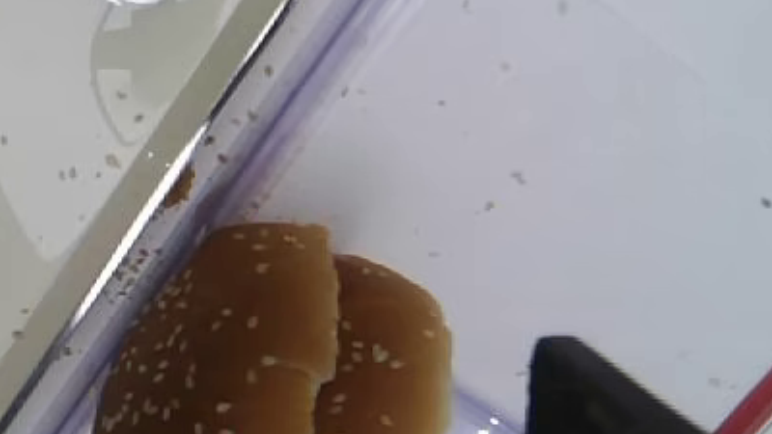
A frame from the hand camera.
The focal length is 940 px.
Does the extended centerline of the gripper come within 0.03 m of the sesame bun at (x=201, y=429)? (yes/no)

No.

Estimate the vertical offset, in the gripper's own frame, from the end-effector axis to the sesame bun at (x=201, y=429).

0.046 m down.

